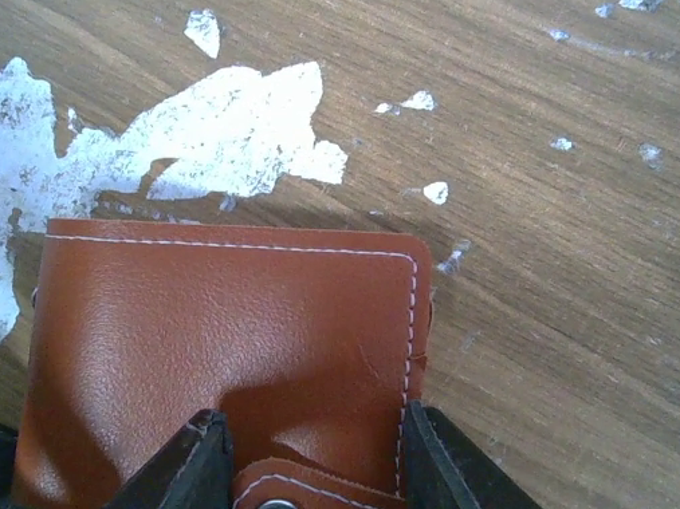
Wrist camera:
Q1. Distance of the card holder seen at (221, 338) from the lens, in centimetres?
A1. 9.3 centimetres

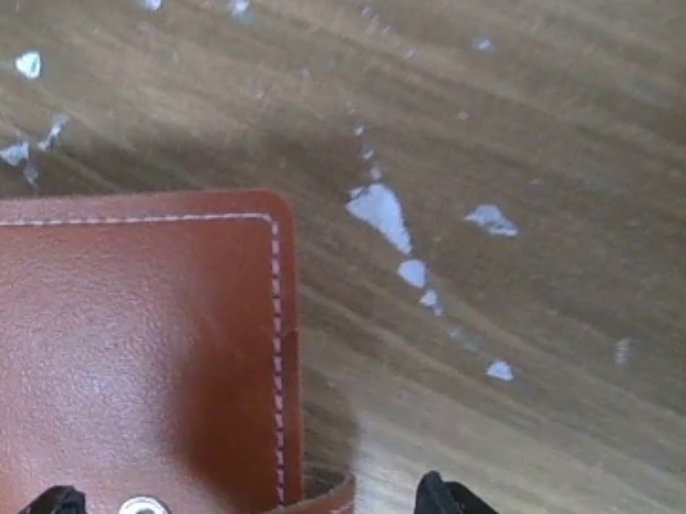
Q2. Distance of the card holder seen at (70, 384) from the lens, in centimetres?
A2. 11.2 centimetres

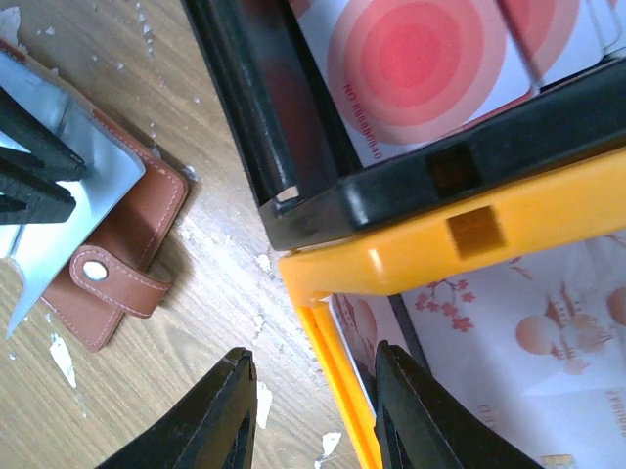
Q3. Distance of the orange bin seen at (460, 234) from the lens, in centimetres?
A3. 6.1 centimetres

